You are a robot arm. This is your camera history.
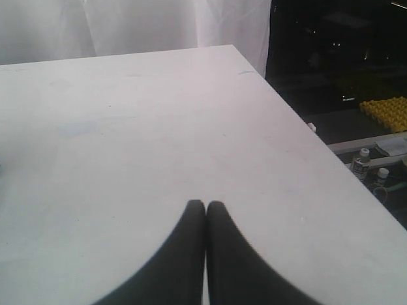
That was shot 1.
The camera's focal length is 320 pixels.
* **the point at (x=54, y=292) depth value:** 27.4 cm
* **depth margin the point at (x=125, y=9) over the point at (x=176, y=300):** 65.0 cm
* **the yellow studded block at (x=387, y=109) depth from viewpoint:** 169.7 cm
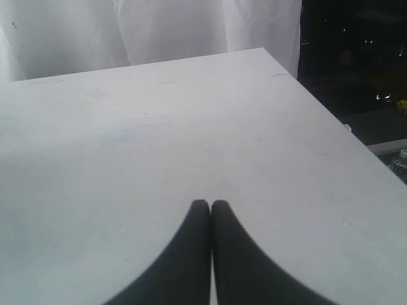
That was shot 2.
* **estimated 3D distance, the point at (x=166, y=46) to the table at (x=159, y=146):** 38.5 cm
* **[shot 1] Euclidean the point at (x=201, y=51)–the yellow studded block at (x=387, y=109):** 137.7 cm
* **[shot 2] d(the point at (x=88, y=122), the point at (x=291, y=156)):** 30.5 cm
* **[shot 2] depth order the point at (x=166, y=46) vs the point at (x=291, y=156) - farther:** The point at (x=166, y=46)
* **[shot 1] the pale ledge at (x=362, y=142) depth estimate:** 141.4 cm
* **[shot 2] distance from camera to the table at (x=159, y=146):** 43.9 cm
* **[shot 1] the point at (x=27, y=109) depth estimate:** 52.2 cm
